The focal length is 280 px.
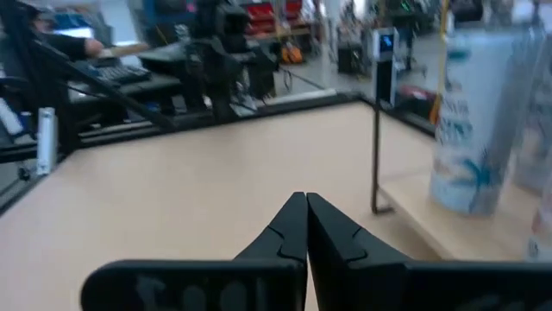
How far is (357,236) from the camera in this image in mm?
69

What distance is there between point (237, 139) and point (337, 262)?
0.565 m

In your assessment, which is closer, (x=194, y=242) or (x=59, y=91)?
(x=194, y=242)

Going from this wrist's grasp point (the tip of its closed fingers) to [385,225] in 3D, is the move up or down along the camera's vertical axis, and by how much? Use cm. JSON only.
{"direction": "down", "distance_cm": 5.7}

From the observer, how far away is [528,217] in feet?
0.753

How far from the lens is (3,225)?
0.403m

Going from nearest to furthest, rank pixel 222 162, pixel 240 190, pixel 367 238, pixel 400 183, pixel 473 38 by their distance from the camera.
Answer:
pixel 367 238 < pixel 473 38 < pixel 400 183 < pixel 240 190 < pixel 222 162

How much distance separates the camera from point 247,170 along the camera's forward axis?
469 millimetres

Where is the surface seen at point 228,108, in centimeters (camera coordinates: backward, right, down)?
(-69.1, -12.0, -11.9)

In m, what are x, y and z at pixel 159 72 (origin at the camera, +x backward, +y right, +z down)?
(-1.287, -0.550, -0.388)

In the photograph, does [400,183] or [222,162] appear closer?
[400,183]

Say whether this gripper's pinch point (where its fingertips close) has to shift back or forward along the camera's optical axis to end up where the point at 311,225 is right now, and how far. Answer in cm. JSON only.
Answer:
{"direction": "back", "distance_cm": 2.2}

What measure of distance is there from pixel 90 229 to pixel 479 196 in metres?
0.447

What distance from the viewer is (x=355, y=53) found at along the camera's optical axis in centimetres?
370.1

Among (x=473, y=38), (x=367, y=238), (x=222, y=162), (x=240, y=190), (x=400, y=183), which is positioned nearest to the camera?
(x=367, y=238)

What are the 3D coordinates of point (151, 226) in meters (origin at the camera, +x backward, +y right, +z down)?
(-0.355, -0.162, 0.090)

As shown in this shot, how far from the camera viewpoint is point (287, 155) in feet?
1.645

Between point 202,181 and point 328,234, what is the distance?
402mm

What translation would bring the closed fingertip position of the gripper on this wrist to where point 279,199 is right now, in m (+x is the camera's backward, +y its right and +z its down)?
(-0.267, -0.007, 0.039)

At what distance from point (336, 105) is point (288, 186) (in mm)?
423

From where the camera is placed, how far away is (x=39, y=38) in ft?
1.930

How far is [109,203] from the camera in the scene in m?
0.423

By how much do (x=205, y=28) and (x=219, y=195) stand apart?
352mm

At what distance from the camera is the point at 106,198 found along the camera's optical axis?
438 mm

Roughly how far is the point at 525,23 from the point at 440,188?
0.139m

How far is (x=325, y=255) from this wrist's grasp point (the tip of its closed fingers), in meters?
0.035

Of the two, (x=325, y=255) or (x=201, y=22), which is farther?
(x=201, y=22)
